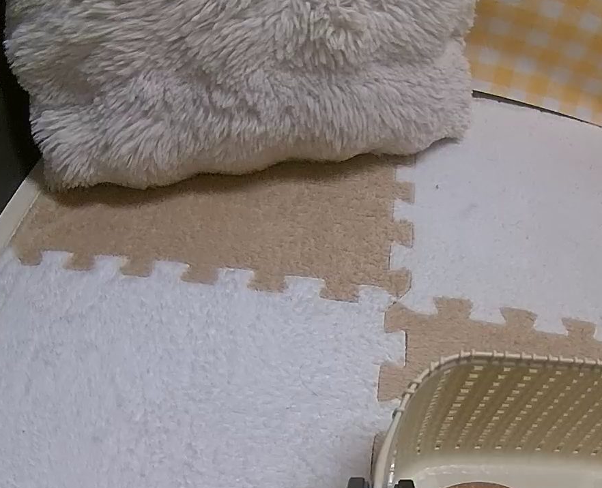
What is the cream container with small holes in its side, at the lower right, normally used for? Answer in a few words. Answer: Holding or storing things
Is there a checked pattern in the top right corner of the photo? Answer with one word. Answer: Yes
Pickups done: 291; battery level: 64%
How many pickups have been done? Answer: 291 pickups have been done.
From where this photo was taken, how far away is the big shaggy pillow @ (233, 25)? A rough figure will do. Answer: roughly 30 centimetres
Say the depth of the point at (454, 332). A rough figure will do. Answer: roughly 31 centimetres
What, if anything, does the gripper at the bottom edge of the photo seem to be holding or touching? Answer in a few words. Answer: The rim of a cream basket
